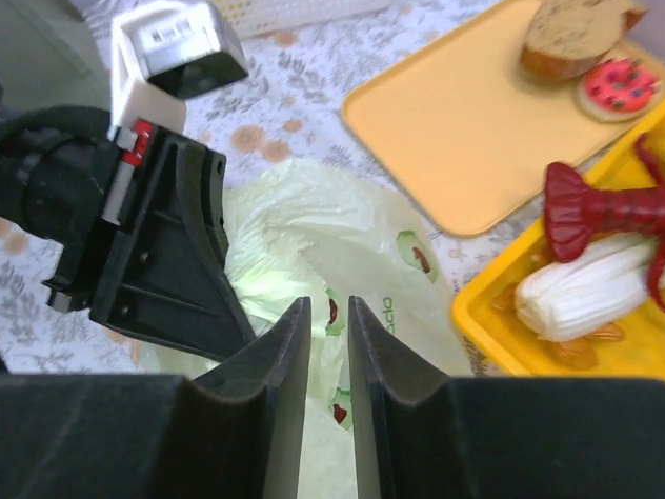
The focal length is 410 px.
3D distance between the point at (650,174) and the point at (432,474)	36.6 cm
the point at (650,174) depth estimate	31.4 cm
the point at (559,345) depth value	32.8 cm
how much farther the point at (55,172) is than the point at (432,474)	15.2 cm
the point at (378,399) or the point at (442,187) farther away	the point at (442,187)
